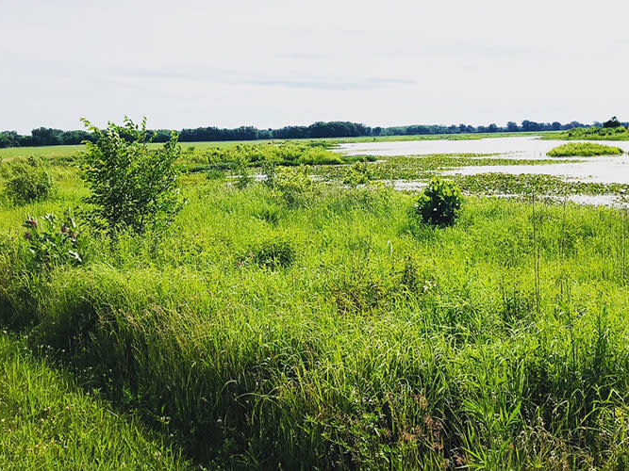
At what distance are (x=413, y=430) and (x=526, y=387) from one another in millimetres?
924

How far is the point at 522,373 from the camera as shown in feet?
10.2

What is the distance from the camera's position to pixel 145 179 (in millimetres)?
8091

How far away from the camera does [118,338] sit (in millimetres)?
4343

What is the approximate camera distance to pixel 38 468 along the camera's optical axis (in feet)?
9.89

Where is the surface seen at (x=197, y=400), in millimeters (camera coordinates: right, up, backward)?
(-886, -1254, -3594)

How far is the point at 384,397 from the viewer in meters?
3.09

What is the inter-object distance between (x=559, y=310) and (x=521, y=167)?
26716mm

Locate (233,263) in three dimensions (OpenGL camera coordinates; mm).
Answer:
(-1076, -369, -6295)

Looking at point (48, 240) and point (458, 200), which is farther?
point (458, 200)

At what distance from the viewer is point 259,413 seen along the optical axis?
329 centimetres

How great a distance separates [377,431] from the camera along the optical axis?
8.99 feet

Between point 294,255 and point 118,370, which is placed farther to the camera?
point 294,255

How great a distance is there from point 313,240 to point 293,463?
570 cm

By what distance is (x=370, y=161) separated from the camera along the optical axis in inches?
1536

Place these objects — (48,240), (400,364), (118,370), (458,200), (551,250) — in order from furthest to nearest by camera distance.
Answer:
(458,200)
(551,250)
(48,240)
(118,370)
(400,364)

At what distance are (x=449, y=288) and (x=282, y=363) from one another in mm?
2348

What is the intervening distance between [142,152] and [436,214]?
6116mm

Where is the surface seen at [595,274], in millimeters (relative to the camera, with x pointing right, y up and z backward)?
(3839, -534, -6531)

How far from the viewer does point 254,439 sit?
10.3 ft

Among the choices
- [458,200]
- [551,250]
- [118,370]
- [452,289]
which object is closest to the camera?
[118,370]

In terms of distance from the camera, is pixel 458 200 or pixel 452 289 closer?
pixel 452 289

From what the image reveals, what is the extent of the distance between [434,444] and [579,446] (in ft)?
3.00
